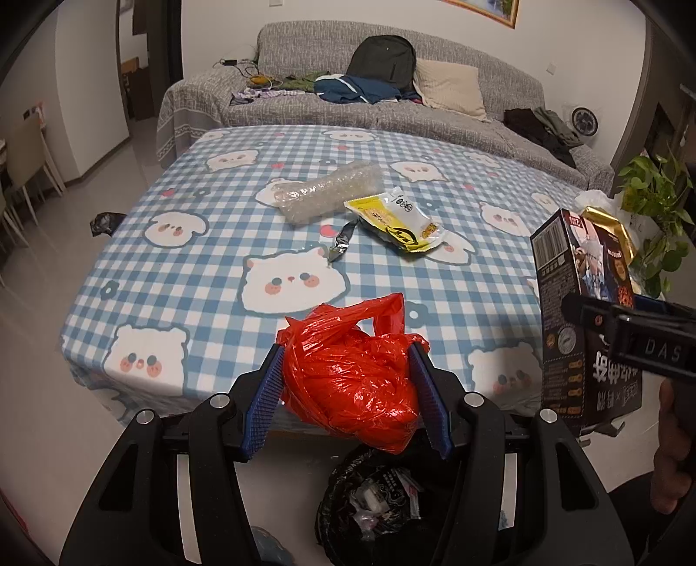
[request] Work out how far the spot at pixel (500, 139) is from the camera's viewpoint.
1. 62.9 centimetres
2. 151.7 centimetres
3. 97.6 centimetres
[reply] 3
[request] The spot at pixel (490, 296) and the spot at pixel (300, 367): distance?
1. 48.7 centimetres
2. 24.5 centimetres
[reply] 2
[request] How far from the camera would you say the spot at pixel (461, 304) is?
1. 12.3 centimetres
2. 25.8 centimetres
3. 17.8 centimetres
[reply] 2
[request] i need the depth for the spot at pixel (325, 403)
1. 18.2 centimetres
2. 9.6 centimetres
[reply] 2
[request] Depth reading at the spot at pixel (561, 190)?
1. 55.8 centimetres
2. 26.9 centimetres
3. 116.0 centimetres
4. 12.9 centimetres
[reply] 1
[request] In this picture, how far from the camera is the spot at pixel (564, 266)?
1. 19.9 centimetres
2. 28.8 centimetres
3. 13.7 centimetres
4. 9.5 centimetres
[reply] 3
